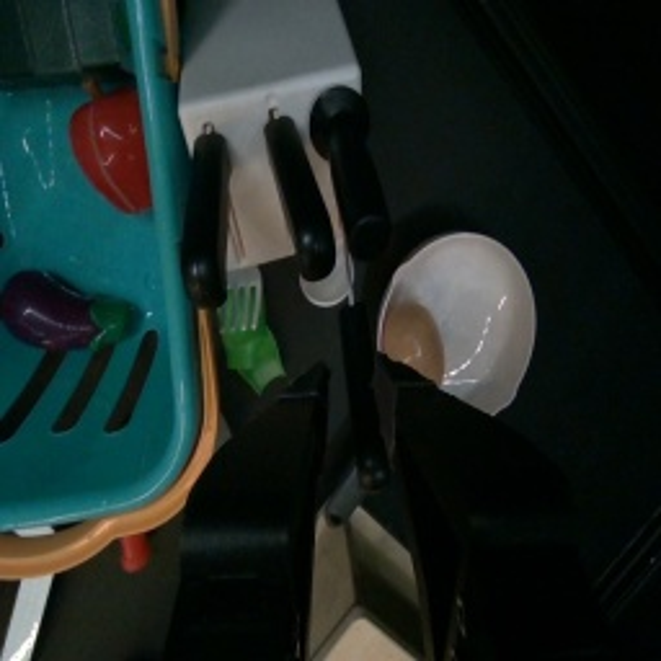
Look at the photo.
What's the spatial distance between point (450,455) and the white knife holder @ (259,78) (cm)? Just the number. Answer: 12.0
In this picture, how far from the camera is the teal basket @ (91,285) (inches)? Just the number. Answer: 11.1
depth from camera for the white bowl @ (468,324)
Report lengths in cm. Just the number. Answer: 30.2
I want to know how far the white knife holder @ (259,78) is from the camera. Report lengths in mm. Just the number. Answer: 148
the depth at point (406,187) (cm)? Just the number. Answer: 29.1
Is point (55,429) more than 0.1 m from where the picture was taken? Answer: Yep.
